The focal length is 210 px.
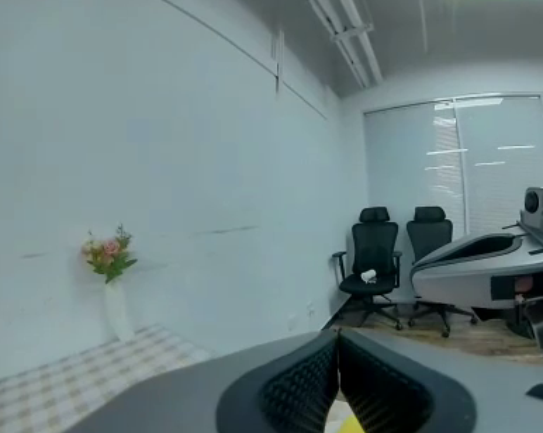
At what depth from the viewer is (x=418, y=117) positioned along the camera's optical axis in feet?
6.254

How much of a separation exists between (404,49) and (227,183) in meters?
2.748

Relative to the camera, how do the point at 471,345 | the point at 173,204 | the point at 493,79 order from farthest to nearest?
the point at 493,79
the point at 471,345
the point at 173,204

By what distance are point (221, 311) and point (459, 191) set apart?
7.873ft

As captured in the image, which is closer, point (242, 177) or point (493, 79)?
point (242, 177)

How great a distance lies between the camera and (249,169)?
121.4 centimetres

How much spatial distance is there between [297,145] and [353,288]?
1.313 metres

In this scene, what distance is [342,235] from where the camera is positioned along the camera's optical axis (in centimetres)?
219.2

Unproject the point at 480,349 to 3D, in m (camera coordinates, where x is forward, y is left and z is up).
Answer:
(0.915, -1.495, -1.026)

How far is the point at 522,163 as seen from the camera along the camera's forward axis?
1.193 meters

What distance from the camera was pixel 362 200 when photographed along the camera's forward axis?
229.8 centimetres

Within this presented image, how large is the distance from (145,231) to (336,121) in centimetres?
226.1

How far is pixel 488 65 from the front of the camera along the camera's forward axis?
1313 mm

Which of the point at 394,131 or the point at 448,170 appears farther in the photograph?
the point at 394,131

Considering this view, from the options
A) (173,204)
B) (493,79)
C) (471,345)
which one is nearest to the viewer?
(173,204)

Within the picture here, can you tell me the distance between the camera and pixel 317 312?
66.67 inches

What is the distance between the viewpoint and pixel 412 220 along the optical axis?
6.140 feet

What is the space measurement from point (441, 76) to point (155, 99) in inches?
108.61

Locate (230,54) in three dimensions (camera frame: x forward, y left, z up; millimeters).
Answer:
(1085, 280, 912)

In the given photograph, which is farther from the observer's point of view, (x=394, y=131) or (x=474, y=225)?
(x=394, y=131)

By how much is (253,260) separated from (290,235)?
378 millimetres

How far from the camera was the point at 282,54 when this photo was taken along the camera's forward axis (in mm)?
1458

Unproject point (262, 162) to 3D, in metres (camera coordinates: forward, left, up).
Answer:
(1.302, 0.061, 0.328)
